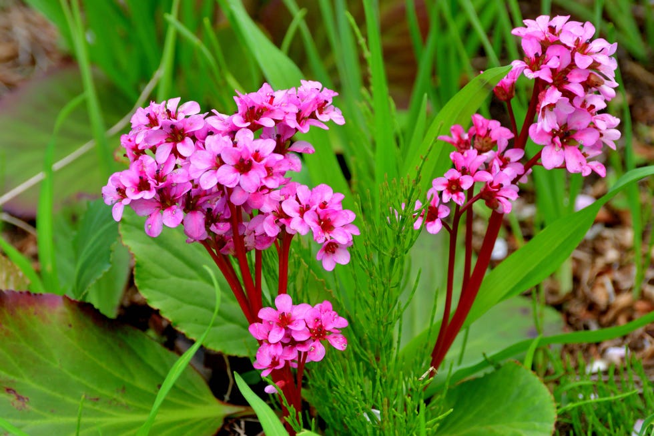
Question: Find the depth of the pink flower cluster near (232, 173).
Answer: 38.1 cm

Question: Check whether pixel (7, 274) lies at a greater depth than the red flower stem near (470, 289).
Answer: yep

Question: Estimate depth: the large green leaf near (185, 286).
Answer: 51.7 cm

Question: How far away does the green grass blade near (48, 205) sit from the point where this was shot?
Answer: 53.8 cm

Question: Guess how far pixel (390, 251) is from the lens.
Answer: 42.4 cm

Question: how much farther is pixel (129, 232) compared to pixel (574, 69)
Answer: 10.7 cm

